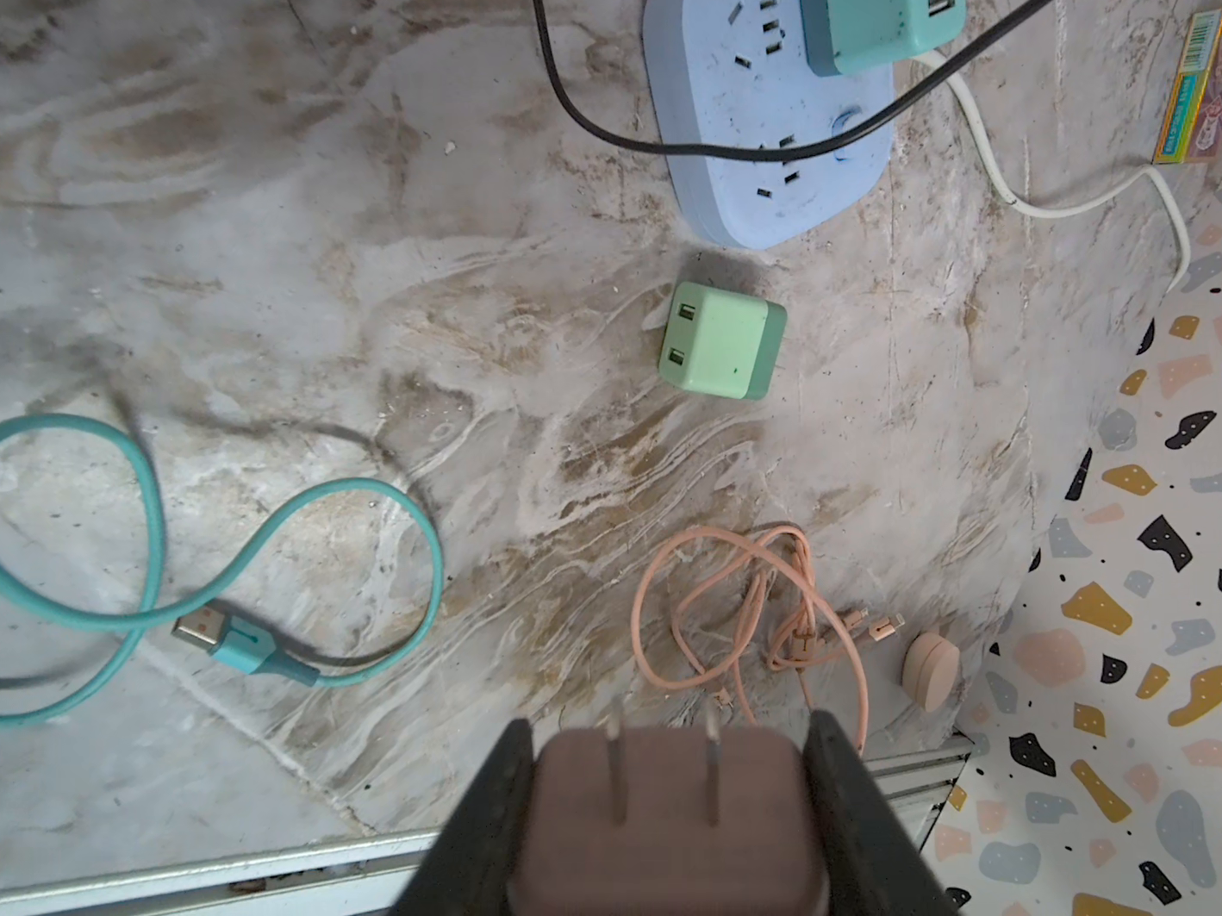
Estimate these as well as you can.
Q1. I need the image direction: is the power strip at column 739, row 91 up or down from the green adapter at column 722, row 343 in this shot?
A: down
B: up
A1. B

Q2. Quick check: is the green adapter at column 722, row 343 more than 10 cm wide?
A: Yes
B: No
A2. B

